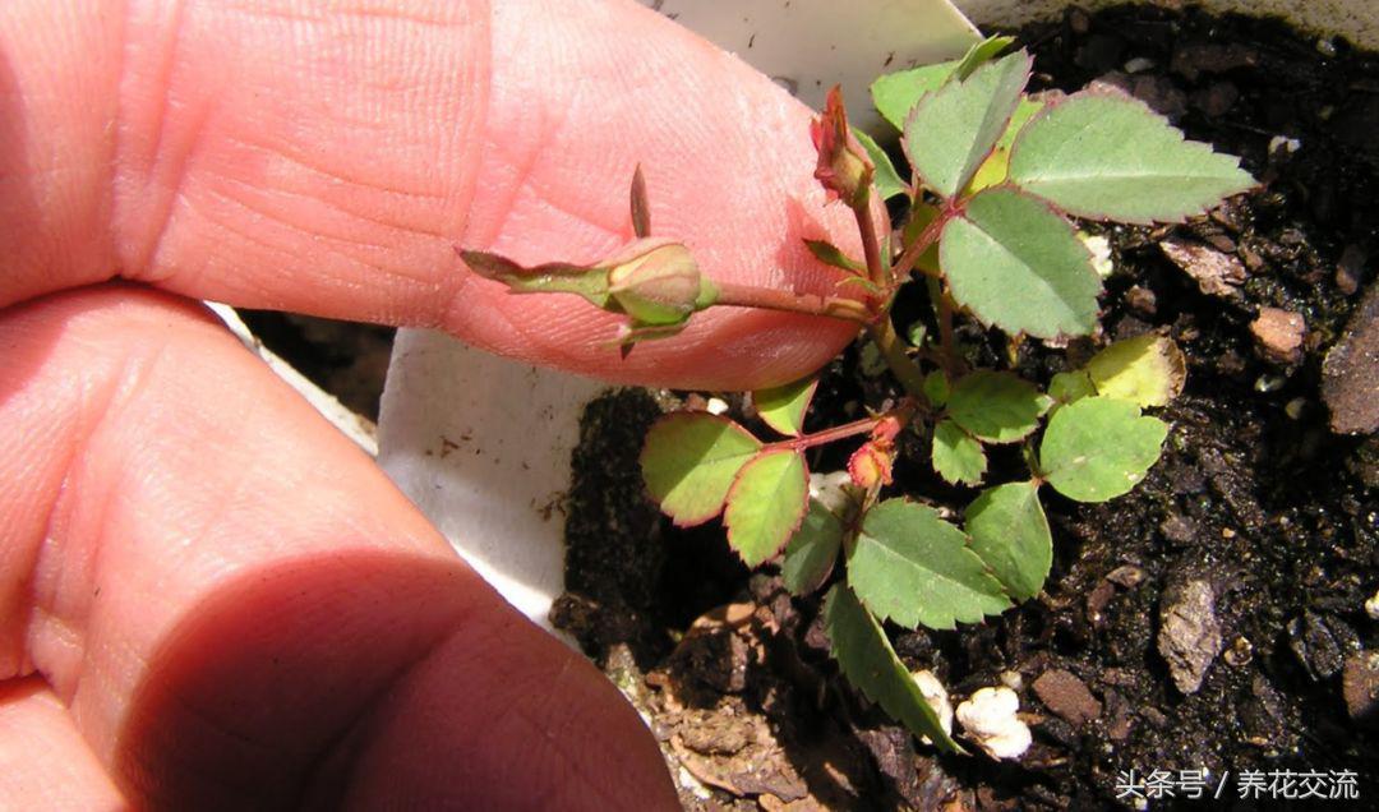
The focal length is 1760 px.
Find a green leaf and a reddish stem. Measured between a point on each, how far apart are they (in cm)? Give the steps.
Green leaf: pixel (1121, 162), depth ≈ 10.1 cm
Reddish stem: pixel (792, 303), depth ≈ 10.2 cm
Difference in the image plane ≈ 2.1 cm
Depth difference = 10.2 - 10.1 = 0.1 cm
Total distance = √(difference in the image plane² + depth difference²) = √(2.1² + 0.1²) = 2.1 cm
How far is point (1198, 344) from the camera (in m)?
0.117
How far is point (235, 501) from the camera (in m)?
0.108
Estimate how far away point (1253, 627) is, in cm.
11.3
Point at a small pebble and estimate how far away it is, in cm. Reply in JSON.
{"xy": [1189, 633], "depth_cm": 11.3}
